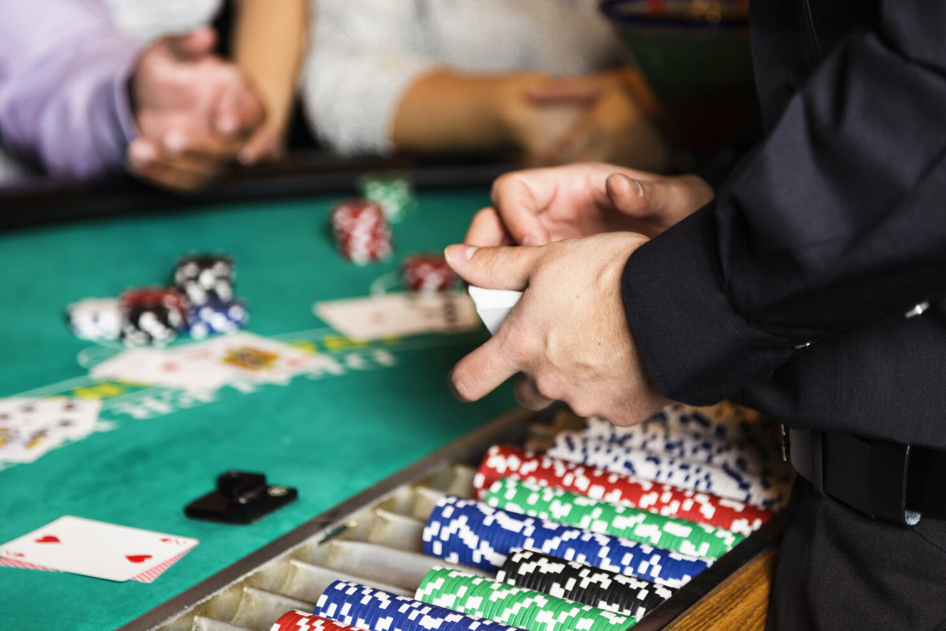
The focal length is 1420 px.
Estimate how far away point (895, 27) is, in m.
0.654
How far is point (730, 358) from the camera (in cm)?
72.7
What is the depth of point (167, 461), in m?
0.958
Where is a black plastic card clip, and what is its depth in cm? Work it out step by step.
Pixel: (240, 498)
Opposite edges: (183, 509), (295, 489)
Apparent size = √((295 - 183)² + (509 - 489)²) = 114 px
Real size ≈ 7.0 cm
Depth = focal length × real size / apparent size = 1420 × 7.0 / 114 = 87.2 cm
